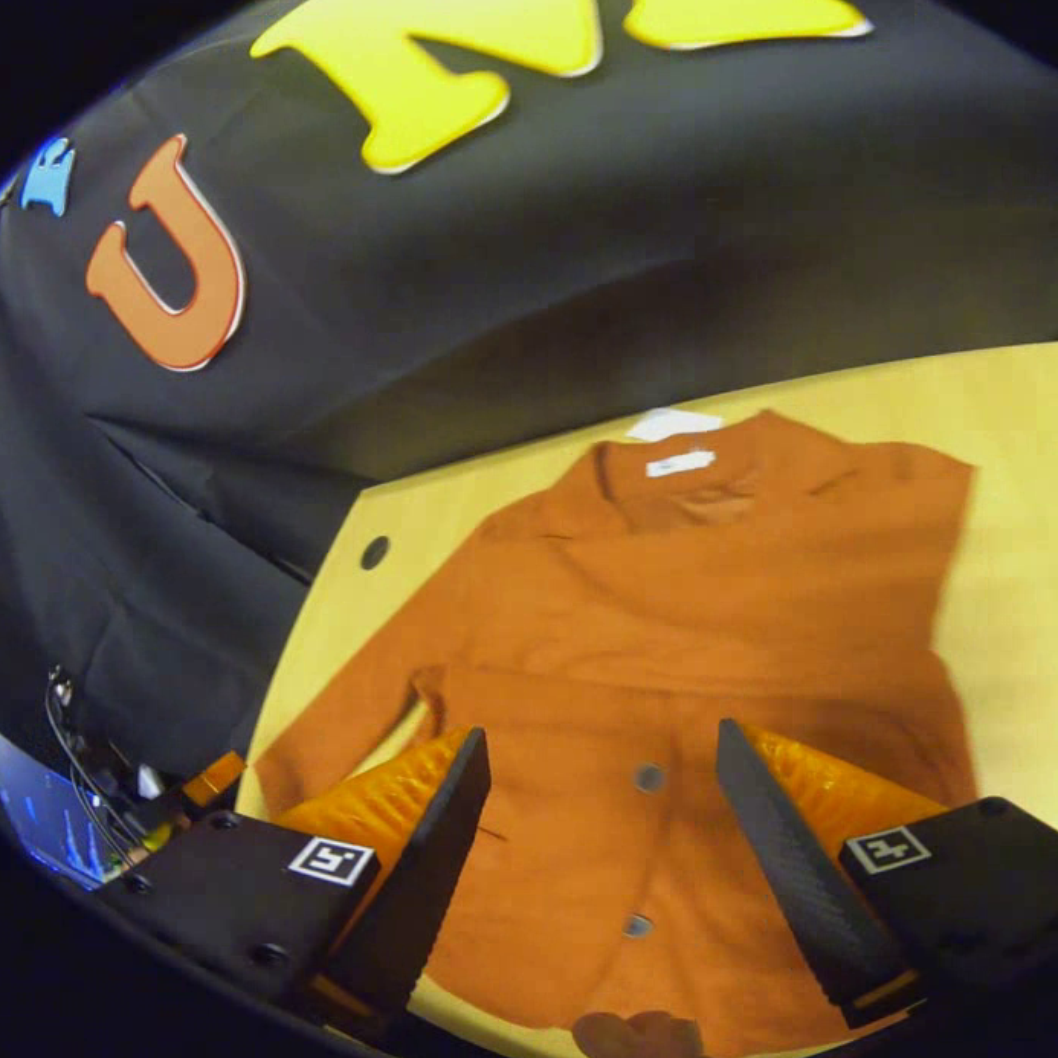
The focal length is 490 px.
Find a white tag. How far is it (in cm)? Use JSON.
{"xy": [667, 422], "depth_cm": 48.5}
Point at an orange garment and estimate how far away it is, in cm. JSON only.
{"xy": [675, 602], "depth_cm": 32.4}
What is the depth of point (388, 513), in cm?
67.4
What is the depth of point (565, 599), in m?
0.367
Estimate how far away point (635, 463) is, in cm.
46.1
